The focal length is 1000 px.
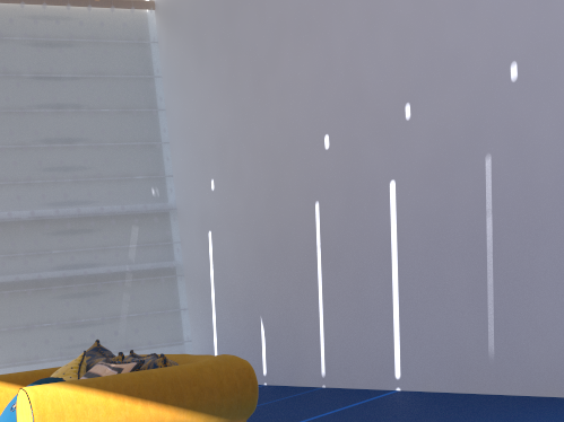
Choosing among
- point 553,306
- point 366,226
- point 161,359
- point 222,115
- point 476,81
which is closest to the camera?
point 161,359

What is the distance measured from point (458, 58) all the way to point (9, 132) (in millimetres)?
7265

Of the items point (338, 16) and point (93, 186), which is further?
point (93, 186)

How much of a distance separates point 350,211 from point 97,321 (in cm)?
504

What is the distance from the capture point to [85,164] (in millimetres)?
14519

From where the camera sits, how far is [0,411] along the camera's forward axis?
525 cm

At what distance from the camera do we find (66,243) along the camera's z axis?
14225 millimetres

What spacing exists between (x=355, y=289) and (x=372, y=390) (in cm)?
113

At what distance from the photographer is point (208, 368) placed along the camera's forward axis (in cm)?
426

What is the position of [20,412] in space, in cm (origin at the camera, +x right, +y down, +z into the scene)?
(-104, 80, 396)

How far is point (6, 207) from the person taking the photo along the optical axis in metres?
13.9

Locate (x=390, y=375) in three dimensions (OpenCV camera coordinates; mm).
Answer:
(1136, 1719, 10375)

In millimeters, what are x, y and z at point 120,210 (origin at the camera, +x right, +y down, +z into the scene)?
(-2350, -2, 14672)

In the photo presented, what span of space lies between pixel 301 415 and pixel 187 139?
255 inches

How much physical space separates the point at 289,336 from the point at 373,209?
8.18 ft

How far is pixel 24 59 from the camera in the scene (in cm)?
1432

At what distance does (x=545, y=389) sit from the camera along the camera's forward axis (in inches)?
329

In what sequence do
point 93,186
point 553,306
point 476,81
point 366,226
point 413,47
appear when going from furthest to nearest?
point 93,186
point 366,226
point 413,47
point 476,81
point 553,306

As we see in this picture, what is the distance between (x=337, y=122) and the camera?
11.0m

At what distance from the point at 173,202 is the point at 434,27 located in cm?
658

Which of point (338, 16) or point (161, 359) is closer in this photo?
point (161, 359)

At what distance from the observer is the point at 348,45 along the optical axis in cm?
1076

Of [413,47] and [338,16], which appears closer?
[413,47]
